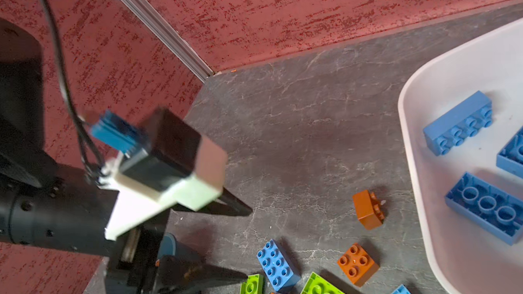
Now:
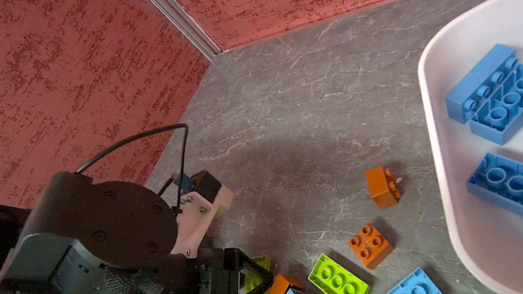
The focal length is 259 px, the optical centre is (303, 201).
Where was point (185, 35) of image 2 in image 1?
[178, 58]
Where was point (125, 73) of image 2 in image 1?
[118, 93]
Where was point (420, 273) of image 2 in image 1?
[403, 290]
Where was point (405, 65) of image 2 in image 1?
[387, 96]
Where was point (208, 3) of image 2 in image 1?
[202, 29]
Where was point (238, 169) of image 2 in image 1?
[230, 188]
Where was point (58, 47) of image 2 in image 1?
[53, 69]
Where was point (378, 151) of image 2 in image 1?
[364, 175]
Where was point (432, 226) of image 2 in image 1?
[413, 245]
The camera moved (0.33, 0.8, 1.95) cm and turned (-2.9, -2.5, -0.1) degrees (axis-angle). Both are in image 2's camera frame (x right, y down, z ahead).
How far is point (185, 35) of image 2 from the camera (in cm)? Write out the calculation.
Match in image 1: (178, 58)
Lens distortion: small, but non-square pixels can throw off triangulation
Depth ≈ 73.8 cm
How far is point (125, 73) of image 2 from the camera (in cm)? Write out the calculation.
Match in image 1: (118, 93)
Lens distortion: small, but non-square pixels can throw off triangulation
Depth ≈ 65.7 cm
